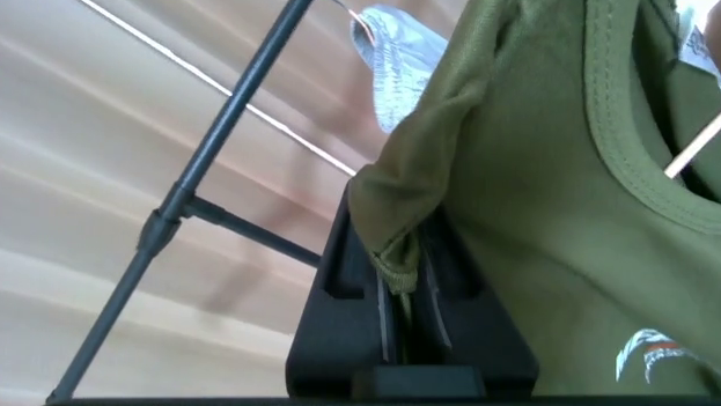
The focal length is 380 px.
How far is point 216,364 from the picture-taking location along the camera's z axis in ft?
2.58

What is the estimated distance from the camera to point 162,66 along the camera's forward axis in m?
0.53

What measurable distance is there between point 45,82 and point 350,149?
47.9cm

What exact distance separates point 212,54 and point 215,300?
17.93 inches

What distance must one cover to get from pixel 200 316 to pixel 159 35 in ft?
1.65

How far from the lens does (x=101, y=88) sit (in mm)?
511

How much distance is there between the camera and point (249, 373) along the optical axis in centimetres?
83.7

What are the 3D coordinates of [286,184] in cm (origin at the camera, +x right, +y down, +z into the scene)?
(-14.0, -3.5, 71.9)

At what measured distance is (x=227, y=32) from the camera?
55.2cm

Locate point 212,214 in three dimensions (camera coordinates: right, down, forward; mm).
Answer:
(-175, 14, 448)

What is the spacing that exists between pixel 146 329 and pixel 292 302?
0.29 meters

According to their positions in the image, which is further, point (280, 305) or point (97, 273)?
point (280, 305)

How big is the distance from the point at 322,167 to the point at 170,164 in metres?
0.27

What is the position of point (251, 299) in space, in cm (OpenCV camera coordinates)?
(-22.8, 20.1, 79.5)

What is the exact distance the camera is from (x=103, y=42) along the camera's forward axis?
0.49 meters

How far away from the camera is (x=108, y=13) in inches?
19.13

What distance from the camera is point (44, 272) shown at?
1.827 ft

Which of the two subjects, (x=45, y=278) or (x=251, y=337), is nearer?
(x=45, y=278)

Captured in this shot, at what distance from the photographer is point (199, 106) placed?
573 mm

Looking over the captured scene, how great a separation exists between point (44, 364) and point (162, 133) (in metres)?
0.43

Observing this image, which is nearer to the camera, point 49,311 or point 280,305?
point 49,311
